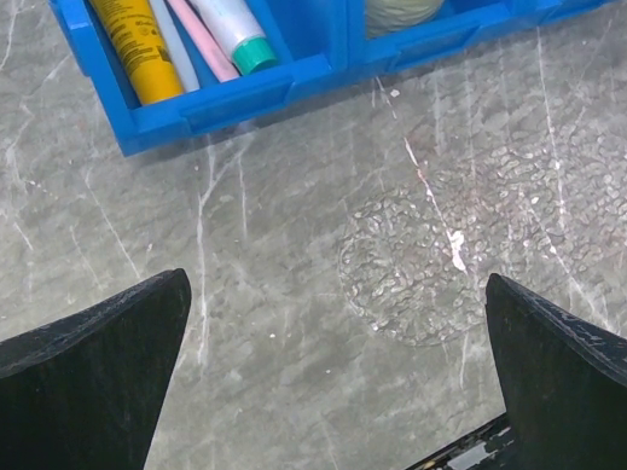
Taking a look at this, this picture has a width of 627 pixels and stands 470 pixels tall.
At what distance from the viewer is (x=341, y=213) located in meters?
0.380

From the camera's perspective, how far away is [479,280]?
38.8cm

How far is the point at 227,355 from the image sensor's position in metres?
0.345

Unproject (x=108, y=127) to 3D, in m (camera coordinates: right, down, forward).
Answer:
(-0.138, -0.073, 0.362)

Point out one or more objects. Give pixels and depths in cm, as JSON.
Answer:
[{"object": "toothbrush", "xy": [174, 51], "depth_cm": 36.9}, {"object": "yellow tube", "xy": [126, 13], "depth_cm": 35.1}]

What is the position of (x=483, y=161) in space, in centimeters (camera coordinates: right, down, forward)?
(13.8, -5.9, 41.0)

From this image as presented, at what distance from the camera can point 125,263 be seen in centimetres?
34.6

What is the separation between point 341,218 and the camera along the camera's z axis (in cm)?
37.9

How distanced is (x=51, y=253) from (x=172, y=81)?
0.133m

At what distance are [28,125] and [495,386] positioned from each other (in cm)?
36.8

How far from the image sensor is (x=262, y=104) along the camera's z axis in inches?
13.63

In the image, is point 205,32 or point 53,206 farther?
point 205,32

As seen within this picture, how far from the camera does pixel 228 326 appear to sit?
0.349m

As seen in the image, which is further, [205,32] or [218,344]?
[205,32]

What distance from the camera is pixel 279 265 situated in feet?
1.193

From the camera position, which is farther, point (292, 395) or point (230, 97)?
point (292, 395)

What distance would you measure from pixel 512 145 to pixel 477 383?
193 millimetres

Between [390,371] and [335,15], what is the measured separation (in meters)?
0.237
